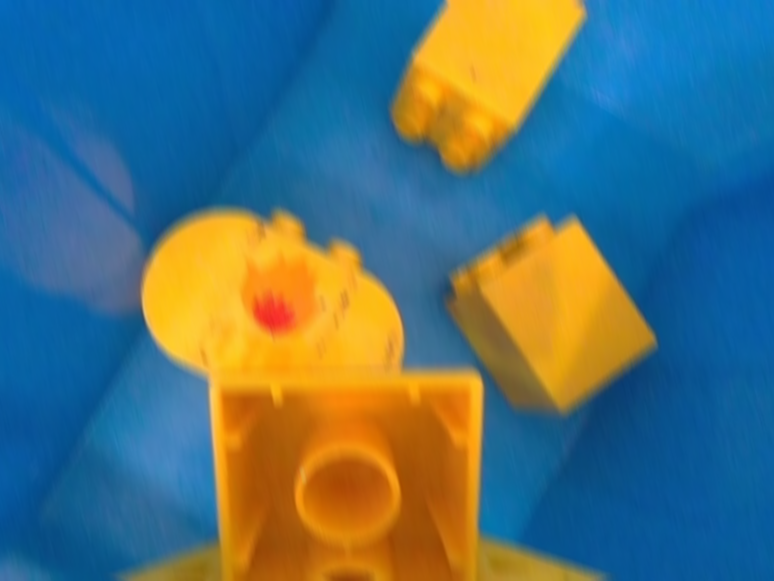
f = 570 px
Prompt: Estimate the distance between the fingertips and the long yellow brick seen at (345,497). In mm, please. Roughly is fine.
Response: 22mm

